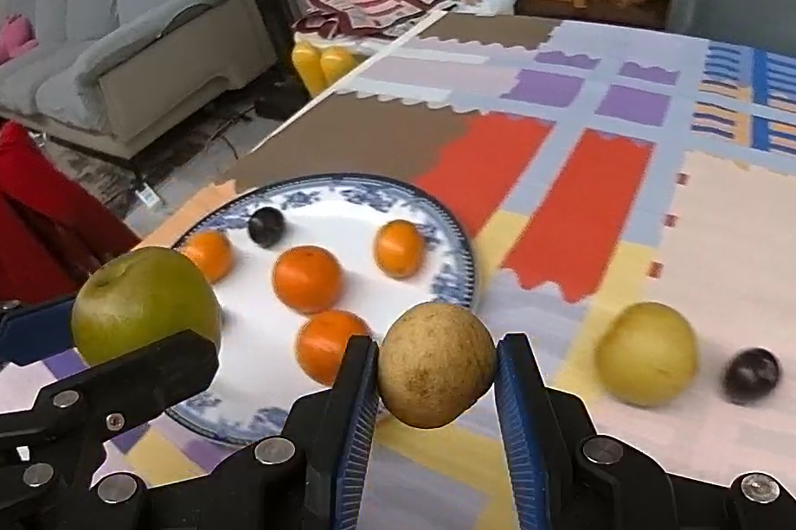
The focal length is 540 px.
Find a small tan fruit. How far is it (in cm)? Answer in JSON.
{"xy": [435, 351], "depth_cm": 10.3}
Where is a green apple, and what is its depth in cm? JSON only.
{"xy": [142, 296], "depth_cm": 13.5}
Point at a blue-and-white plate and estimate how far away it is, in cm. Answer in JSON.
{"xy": [339, 214], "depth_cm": 36.8}
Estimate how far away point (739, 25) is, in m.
0.559
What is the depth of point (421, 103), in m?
0.494
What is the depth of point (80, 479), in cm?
8.2
